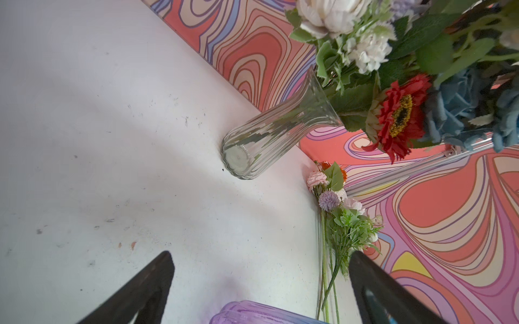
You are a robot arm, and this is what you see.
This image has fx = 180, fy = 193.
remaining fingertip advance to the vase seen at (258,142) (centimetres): 23.1
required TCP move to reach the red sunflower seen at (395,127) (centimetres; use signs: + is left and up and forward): -14.7, 2.8, 12.9
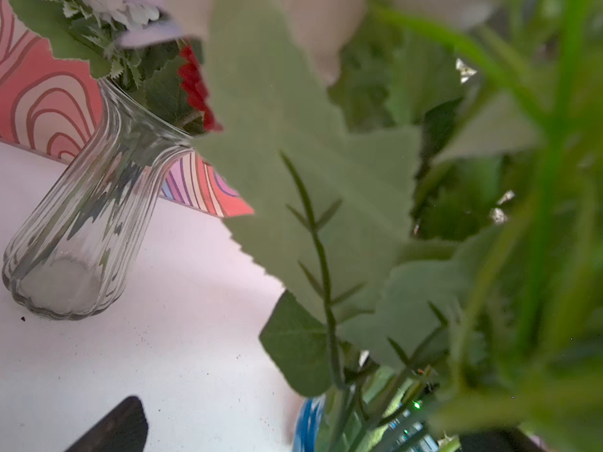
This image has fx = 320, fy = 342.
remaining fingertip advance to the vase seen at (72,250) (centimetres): 18.2
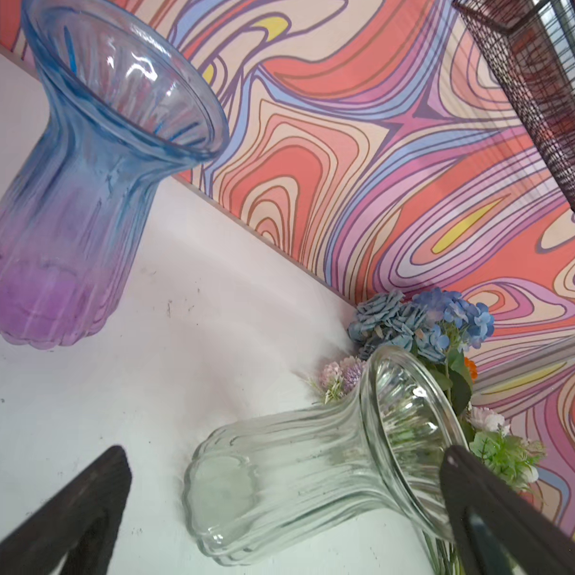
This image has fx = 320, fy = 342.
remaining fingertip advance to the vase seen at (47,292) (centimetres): 12.9
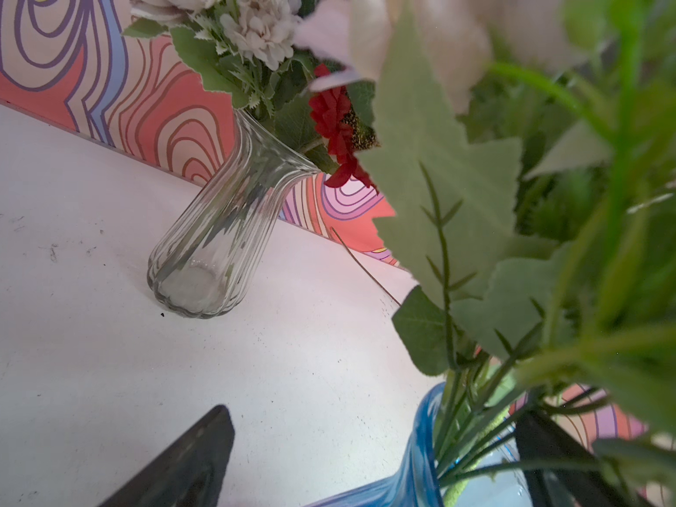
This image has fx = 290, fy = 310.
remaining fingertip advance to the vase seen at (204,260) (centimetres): 20.1
